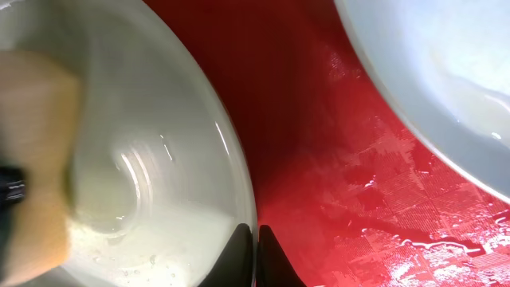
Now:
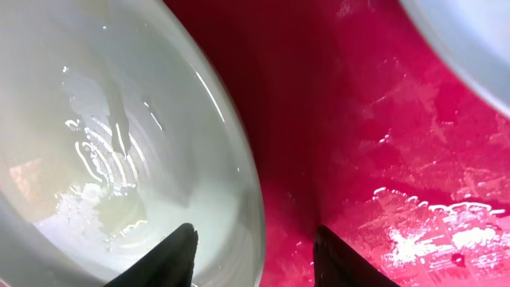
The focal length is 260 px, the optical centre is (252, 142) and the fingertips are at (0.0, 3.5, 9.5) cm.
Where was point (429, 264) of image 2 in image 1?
out of view
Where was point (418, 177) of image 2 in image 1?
[401, 218]
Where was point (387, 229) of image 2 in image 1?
[375, 264]
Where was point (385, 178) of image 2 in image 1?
[371, 218]
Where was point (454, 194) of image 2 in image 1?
[433, 234]
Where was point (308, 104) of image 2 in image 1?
[303, 151]
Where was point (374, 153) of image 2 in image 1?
[361, 196]
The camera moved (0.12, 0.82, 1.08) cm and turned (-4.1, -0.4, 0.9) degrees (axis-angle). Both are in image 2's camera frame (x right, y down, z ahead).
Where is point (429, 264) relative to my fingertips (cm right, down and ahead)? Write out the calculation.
Match in image 1: out of view, so can't triangulate
Estimated depth ≈ 8.9 cm
Right of the camera = (x - centre x) · depth / focal length = (429 - 252) · 8.9 / 260 = 6.1 cm
Down from the camera = (y - centre y) · depth / focal length = (264 - 142) · 8.9 / 260 = 4.2 cm
Offset = (right, down, depth) - fingertips = (6.1, 4.2, 8.9) - (0.0, 3.5, 9.5) = (6.1, 0.7, -0.6) cm
Between the fingers? no
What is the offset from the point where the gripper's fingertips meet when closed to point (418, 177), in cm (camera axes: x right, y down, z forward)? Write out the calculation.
Match in image 1: (401, 218)
Lens distortion: small
Without the rotation = (401, 218) rotated by (4.1, 0.4, -0.9) degrees = (402, 196)
Disparity in y = 196 - 177 = 19 px
Pixels from centre = 196 - 142 = 54 px
Depth = (focal length · move down - pixels from centre · move ahead) / disparity = (260 · 0.82 - 54 · 1.08) / 19 = (213.2 - 58.32) / 19 = 154.88 / 19 = 8.2 cm
Right of the camera = (x - centre x) · depth / focal length = (418 - 252) · 8.2 / 260 = 5.2 cm
Down from the camera = (y - centre y) · depth / focal length = (177 - 142) · 8.2 / 260 = 1.1 cm
Offset = (right, down, depth) - fingertips = (5.2, 1.1, 8.2) - (0.0, 3.5, 9.5) = (5.2, -2.4, -1.3) cm
Between the fingers? no
